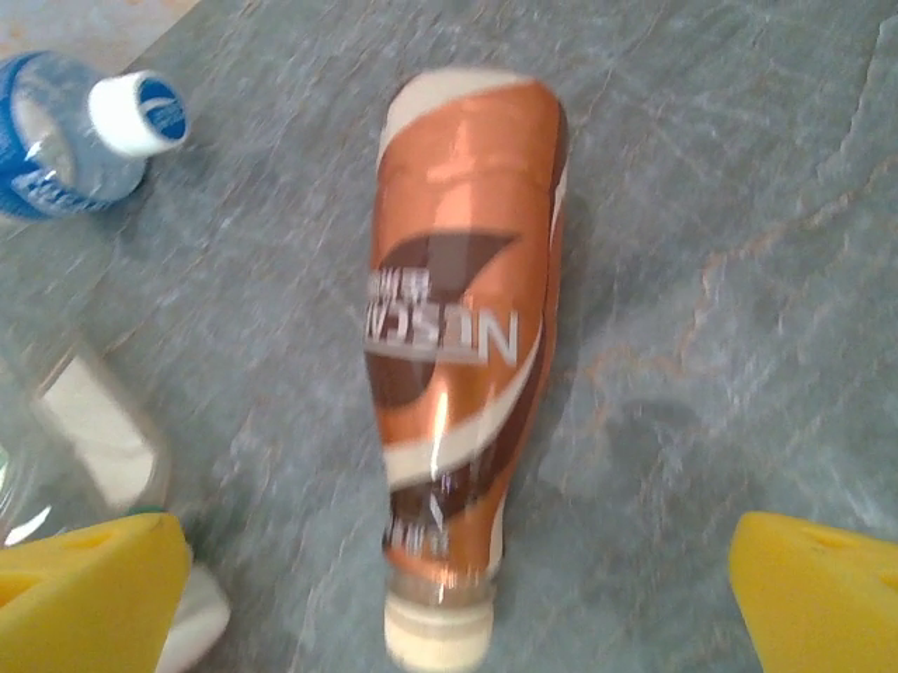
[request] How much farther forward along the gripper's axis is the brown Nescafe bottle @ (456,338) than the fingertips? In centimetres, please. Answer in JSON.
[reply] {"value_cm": 5.3}
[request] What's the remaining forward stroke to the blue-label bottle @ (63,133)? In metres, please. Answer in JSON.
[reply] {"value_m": 0.159}
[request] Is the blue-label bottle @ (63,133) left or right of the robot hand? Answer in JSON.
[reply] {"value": "left"}
